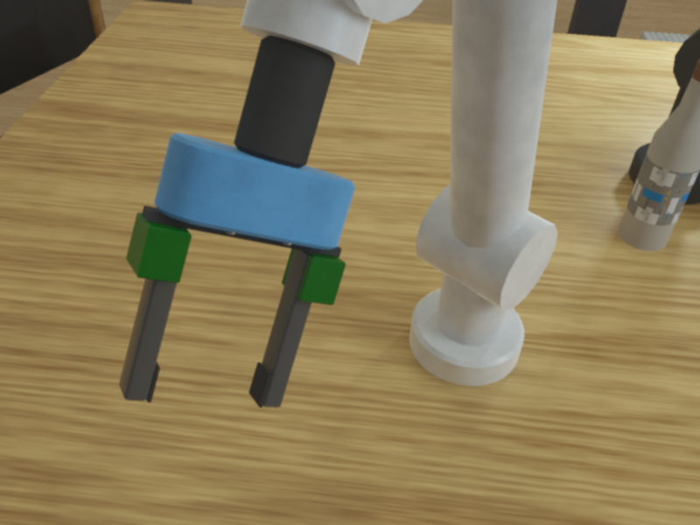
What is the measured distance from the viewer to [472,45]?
17.16 inches

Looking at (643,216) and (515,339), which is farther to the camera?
(643,216)

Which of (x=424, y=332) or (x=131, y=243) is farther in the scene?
(x=424, y=332)

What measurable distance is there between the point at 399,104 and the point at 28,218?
0.579 meters

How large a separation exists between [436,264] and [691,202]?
1.588ft

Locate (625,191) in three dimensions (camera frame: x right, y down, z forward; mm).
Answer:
(379, -98, 931)

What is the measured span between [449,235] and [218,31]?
0.881 meters

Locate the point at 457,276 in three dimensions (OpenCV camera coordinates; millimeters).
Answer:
(95, 13, 602)

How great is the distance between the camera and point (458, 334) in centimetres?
65.2

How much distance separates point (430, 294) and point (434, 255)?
11.2 centimetres

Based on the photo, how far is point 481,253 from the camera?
571 millimetres

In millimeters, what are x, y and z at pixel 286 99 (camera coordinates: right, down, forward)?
(-33, -85, 351)

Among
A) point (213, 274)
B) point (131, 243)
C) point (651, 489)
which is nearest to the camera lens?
point (131, 243)

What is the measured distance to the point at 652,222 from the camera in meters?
0.807

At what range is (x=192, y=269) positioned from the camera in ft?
2.553

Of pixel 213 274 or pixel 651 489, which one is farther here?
pixel 213 274

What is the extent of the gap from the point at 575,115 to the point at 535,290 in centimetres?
44.2

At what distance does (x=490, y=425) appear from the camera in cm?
63.0

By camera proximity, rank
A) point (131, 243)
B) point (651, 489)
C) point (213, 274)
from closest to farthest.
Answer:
1. point (131, 243)
2. point (651, 489)
3. point (213, 274)

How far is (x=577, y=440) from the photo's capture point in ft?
2.039

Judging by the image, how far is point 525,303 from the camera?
75.6cm

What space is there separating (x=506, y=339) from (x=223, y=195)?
1.317 feet

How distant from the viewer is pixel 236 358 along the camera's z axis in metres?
0.680
